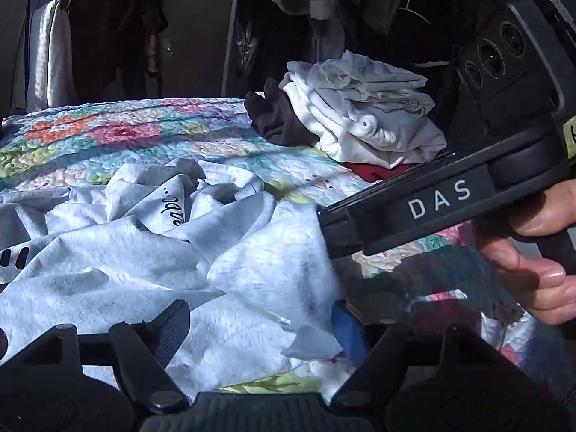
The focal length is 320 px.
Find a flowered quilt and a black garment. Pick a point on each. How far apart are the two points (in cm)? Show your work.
Flowered quilt: pixel (439, 282), depth ≈ 34.4 cm
Black garment: pixel (273, 116), depth ≈ 62.8 cm
Difference across the image ≈ 35.5 cm
Depth difference = 62.8 − 34.4 = 28.4 cm
Total distance = √(difference across the image² + depth difference²) = √(35.5² + 28.4²) = 45.5 cm
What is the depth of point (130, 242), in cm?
25.5
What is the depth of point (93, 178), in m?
0.42
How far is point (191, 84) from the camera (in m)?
1.17
